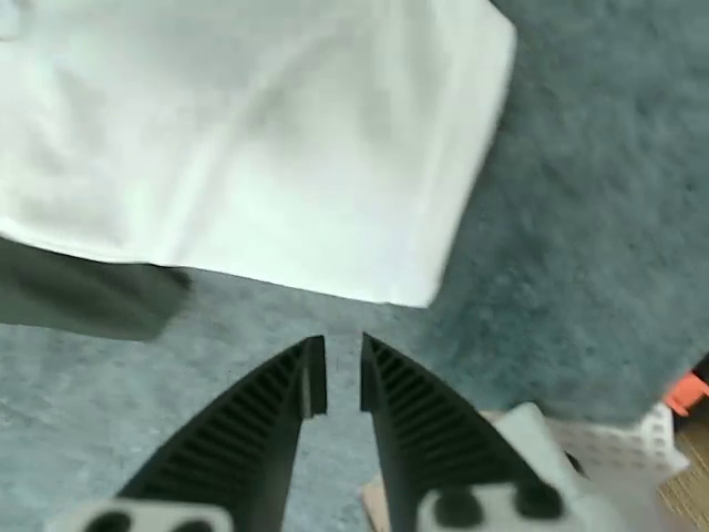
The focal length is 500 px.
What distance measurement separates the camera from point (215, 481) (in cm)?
8.4

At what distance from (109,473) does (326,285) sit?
0.14 meters

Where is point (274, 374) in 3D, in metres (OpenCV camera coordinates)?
(-0.018, 0.024, 0.115)

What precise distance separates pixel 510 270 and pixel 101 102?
15.8cm

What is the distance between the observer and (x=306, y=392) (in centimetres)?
11.9

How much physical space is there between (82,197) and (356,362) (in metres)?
0.12

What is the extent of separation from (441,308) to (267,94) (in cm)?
10.5

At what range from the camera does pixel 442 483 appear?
8.2 centimetres

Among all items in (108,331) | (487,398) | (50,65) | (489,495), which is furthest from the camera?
(487,398)

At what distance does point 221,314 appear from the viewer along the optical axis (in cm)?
20.1

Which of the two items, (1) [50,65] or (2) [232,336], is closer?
(1) [50,65]

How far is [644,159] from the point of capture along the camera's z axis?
0.18m

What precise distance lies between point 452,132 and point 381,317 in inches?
3.04

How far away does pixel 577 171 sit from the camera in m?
0.18

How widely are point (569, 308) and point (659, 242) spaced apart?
4.1 cm

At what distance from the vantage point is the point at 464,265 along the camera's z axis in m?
0.20

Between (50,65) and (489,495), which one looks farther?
(50,65)

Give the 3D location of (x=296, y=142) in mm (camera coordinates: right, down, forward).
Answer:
(-19, -43, 173)

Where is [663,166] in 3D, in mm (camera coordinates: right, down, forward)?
(113, -36, 182)

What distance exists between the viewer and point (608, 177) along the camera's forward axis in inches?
7.23

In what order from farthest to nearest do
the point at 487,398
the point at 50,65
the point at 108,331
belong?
the point at 487,398, the point at 108,331, the point at 50,65

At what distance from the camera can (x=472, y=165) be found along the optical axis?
0.18 m

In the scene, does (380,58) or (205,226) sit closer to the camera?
(380,58)
